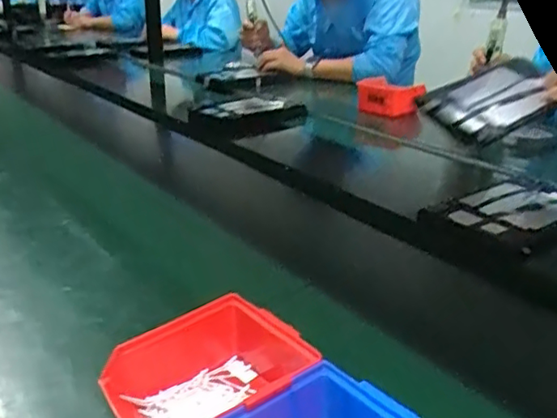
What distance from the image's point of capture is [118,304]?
23.65 inches

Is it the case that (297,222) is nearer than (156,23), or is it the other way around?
(297,222)

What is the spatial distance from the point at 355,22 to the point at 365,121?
480mm

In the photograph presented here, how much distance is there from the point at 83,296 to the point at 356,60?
1147 mm

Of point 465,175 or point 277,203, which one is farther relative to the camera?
point 277,203

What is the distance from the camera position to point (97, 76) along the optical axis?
1.875 m

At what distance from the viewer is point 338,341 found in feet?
1.975

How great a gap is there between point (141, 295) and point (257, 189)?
72.5 centimetres

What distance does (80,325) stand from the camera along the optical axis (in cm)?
57.6

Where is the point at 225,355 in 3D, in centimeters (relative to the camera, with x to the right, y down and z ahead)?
(-4.7, 12.9, 51.3)

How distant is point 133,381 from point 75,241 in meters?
0.346

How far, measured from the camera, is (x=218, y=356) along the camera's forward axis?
1.670 ft

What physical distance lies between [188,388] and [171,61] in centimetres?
164.6

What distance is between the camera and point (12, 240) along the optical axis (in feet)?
2.518

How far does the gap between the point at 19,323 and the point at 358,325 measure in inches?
13.64

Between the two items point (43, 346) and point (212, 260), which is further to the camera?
point (212, 260)

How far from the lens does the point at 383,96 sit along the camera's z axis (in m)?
1.294

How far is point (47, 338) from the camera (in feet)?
1.841

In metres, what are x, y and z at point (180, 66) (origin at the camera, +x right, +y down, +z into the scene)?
(-0.344, -0.496, 2.025)

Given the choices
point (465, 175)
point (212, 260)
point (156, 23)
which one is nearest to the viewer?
point (212, 260)

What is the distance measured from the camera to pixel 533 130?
3.647ft

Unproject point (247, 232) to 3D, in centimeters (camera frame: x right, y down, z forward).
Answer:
(-7.7, 5.7, 143.0)

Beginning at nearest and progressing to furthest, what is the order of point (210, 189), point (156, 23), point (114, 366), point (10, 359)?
point (114, 366), point (10, 359), point (210, 189), point (156, 23)
